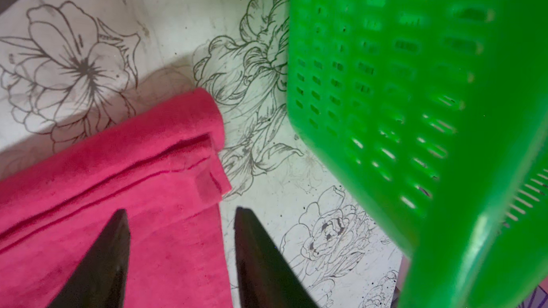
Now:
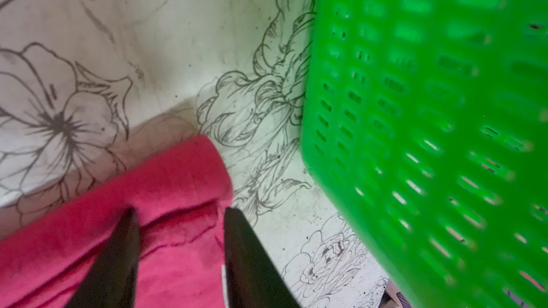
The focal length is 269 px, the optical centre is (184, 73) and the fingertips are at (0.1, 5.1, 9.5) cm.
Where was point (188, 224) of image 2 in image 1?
[187, 154]
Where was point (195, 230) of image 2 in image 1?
[193, 159]
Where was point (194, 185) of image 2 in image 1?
[192, 119]
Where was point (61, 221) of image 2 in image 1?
[85, 148]
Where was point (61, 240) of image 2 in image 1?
[85, 161]
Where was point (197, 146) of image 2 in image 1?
[194, 94]
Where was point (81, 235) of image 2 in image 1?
[101, 159]
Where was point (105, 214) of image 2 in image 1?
[120, 145]
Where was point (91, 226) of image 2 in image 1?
[109, 153]
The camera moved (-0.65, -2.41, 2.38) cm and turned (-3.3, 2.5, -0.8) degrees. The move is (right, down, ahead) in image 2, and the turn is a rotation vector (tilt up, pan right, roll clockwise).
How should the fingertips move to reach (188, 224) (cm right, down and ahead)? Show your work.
Same point in image 1: (187, 154)
Lens distortion: small
With the camera's turn undone = (187, 154) rotated by (3.3, -2.5, 0.8) degrees = (174, 137)
Parallax in y = 137 - 224 = -87 px
Pixels from centre = 137 - 73 = 64 px
Depth = (focal length × move down - pixels from centre × move ahead) / parallax = (269 × (-2.41) - 64 × 2.38) / (-87) = (-648.29 - 152.32) / (-87) = -800.61 / (-87) = 9.2 cm
Right of the camera ≈ 0.1 cm
Down from the camera ≈ 4.8 cm
From the fingertips = (right, down, depth) - fingertips = (0.1, 4.8, 9.2) - (0.1, 5.1, 9.5) = (0.0, -0.3, -0.3) cm
Between the fingers? yes
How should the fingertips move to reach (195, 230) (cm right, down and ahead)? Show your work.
Same point in image 1: (193, 159)
Lens distortion: small
With the camera's turn undone = (193, 159) rotated by (3.3, -2.5, 0.8) degrees = (180, 142)
Parallax in y = 142 - 230 = -88 px
Pixels from centre = 142 - 73 = 69 px
Depth = (focal length × move down - pixels from centre × move ahead) / parallax = (269 × (-2.41) - 69 × 2.38) / (-88) = (-648.29 - 164.22) / (-88) = -812.51 / (-88) = 9.2 cm
Right of the camera ≈ 0.4 cm
Down from the camera ≈ 5.0 cm
From the fingertips = (right, down, depth) - fingertips = (0.4, 5.0, 9.2) - (0.1, 5.1, 9.5) = (0.3, -0.1, -0.3) cm
Between the fingers? yes
